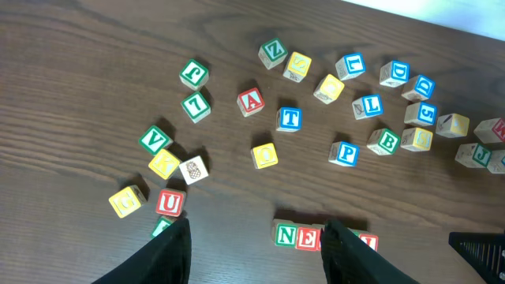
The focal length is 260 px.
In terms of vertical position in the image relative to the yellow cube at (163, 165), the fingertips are further down.
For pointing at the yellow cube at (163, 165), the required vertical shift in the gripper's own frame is down.
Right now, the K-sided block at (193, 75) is 29.8 cm from the gripper tips.
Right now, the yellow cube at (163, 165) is 26.8 cm from the gripper tips.
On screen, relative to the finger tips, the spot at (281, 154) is higher.
